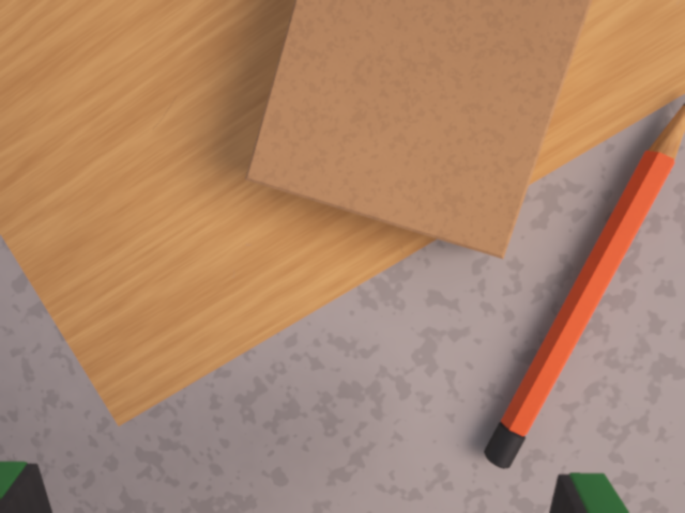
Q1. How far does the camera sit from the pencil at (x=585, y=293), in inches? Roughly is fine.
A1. About 6 in

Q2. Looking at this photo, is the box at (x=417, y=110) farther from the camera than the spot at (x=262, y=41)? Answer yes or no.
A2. No

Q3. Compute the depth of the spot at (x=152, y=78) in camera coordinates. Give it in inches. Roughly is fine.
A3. About 7 in

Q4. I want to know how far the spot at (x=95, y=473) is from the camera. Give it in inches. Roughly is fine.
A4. About 7 in

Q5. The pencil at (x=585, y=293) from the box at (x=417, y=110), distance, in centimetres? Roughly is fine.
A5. About 7 cm

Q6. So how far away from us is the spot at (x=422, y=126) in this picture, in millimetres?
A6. About 139 mm

